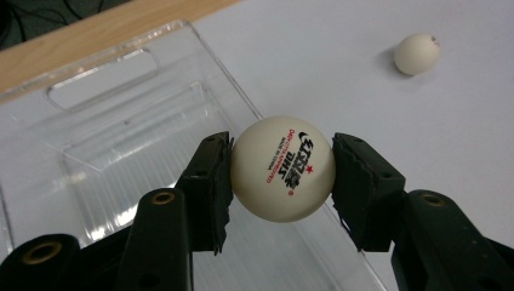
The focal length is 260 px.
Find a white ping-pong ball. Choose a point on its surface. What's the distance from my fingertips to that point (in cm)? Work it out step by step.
Where the fingertips would meet: pixel (279, 163), depth ≈ 11.4 cm
White ping-pong ball: pixel (418, 50), depth ≈ 25.0 cm
Forward = object depth - fingertip depth = 25.0 - 11.4 = 13.6 cm
Right of the fingertips ≈ 14.5 cm
Down from the fingertips ≈ -9.9 cm
Distance = √(forward² + right² + down²) = √(13.6² + 14.5² + (-9.9)²) = 22.2 cm
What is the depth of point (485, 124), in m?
0.258
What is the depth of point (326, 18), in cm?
30.9
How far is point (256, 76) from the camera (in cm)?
27.6
